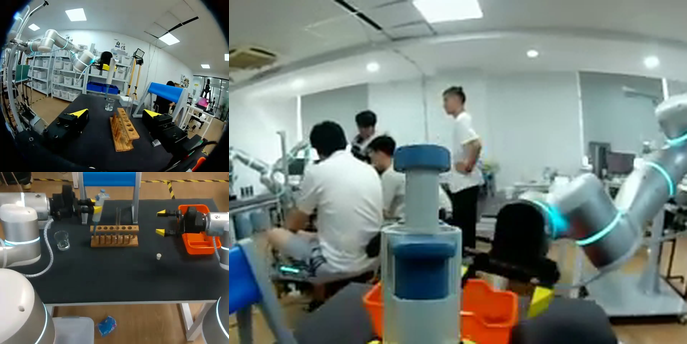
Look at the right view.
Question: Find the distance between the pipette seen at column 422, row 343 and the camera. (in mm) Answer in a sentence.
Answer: The pipette seen at column 422, row 343 has a depth from the camera of 83 millimetres.

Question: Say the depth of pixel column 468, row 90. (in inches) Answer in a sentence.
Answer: Pixel column 468, row 90 lies at roughly 211.9 inches from the camera.

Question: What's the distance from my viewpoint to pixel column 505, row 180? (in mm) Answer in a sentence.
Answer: Looking through the camera, pixel column 505, row 180 is about 5388 millimetres away.

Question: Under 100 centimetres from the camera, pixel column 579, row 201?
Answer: yes

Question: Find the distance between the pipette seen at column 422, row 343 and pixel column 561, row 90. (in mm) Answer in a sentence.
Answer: Going straight from the pipette seen at column 422, row 343 to pixel column 561, row 90 covers 5591 millimetres.

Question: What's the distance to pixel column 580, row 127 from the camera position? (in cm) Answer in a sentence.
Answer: Pixel column 580, row 127 has a depth from the camera of 520.2 centimetres.

